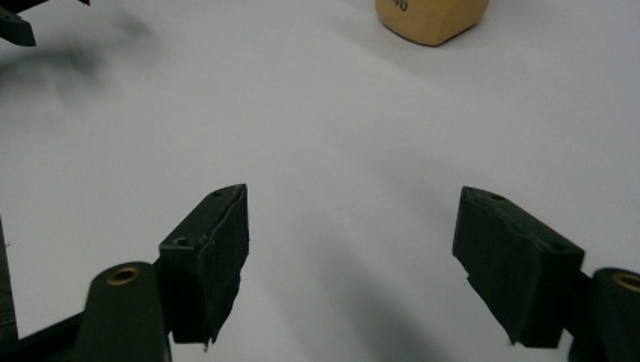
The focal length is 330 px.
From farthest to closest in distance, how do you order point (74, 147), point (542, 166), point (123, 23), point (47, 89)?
point (123, 23) > point (47, 89) > point (74, 147) > point (542, 166)

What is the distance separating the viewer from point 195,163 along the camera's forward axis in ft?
0.707

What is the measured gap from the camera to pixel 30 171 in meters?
0.245

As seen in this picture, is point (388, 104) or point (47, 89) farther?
point (47, 89)

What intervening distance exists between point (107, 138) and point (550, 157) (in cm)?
29.6

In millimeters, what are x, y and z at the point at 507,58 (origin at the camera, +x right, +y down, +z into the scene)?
(126, -82, 218)

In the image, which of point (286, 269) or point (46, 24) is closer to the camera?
point (286, 269)

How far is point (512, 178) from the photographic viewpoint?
0.166 metres

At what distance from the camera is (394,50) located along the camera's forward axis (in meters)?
0.245

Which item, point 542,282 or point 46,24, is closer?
point 542,282

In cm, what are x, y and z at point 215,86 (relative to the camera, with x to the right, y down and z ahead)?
(-8.4, -7.6, 26.3)

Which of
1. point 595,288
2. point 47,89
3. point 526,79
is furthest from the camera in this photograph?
point 47,89

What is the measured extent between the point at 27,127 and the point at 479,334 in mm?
366

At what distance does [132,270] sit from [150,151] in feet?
0.618

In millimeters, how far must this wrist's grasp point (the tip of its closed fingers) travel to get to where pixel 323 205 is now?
66

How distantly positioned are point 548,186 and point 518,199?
17 millimetres

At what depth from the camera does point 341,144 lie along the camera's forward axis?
0.200 meters

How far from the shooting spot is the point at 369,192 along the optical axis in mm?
177

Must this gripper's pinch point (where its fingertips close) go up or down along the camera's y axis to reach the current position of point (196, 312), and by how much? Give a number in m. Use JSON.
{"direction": "down", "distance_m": 0.021}

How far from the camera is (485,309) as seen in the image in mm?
133

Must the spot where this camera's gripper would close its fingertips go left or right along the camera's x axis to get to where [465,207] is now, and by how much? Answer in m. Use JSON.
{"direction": "right", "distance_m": 0.032}

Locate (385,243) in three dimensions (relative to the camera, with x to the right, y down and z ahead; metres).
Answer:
(0.032, 0.030, 0.158)

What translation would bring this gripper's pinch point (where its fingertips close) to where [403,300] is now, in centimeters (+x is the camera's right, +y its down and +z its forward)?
(2.8, 4.5, 2.9)

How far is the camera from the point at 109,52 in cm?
33.8

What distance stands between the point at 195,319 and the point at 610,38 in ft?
0.936

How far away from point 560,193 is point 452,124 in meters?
0.066

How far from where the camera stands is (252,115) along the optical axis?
9.15 inches
